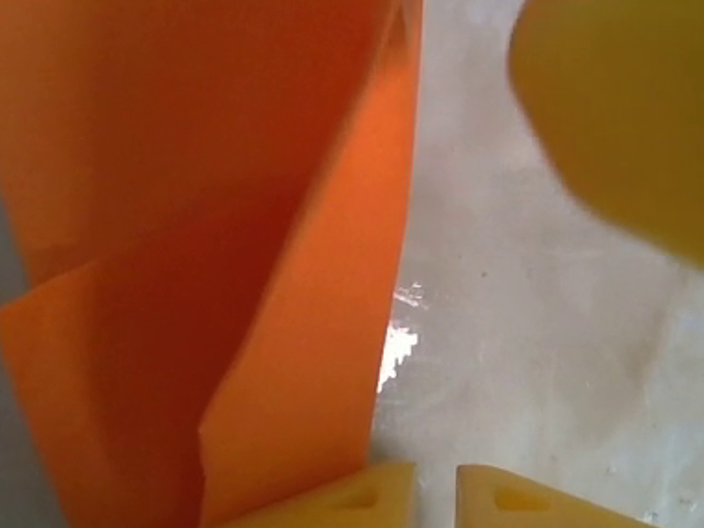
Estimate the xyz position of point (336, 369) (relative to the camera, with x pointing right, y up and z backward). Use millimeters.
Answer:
(-2, -13, -91)

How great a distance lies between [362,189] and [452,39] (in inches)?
1.06

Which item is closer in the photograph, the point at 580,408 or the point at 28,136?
the point at 28,136

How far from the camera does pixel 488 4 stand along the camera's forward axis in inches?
4.12

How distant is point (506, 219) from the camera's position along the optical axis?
0.350 ft

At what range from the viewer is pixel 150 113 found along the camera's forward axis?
0.081 metres

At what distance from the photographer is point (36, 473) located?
0.252 ft

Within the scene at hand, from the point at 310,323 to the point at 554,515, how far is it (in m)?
0.035

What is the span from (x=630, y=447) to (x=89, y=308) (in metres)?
0.089

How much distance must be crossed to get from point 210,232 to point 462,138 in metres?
0.039

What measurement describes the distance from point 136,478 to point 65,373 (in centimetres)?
1.4

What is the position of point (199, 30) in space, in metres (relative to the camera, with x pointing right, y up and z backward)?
(-0.017, 0.026, -0.084)

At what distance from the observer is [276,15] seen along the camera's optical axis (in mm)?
89

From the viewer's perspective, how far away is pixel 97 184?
79mm

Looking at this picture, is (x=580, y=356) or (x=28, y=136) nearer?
(x=28, y=136)

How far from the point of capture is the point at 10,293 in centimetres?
7.5

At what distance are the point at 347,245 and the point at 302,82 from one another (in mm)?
21

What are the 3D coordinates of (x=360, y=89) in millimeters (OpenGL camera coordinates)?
(1, 23, -94)

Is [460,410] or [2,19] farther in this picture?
[460,410]

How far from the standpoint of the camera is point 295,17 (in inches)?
3.53

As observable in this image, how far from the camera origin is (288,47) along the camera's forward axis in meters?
0.089
